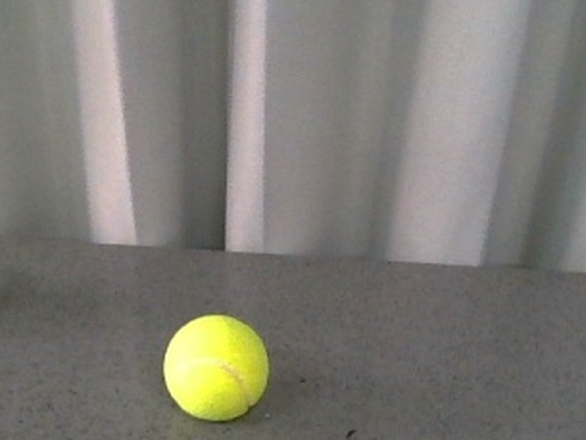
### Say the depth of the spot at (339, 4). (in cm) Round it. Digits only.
62

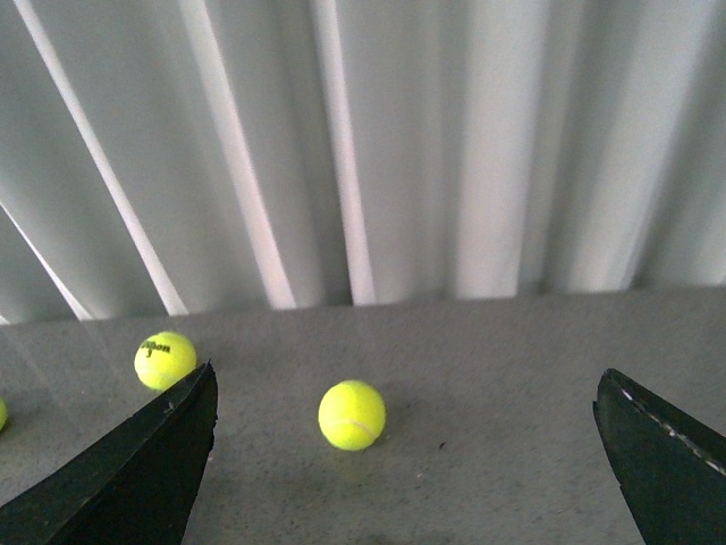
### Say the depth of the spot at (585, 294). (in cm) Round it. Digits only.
65

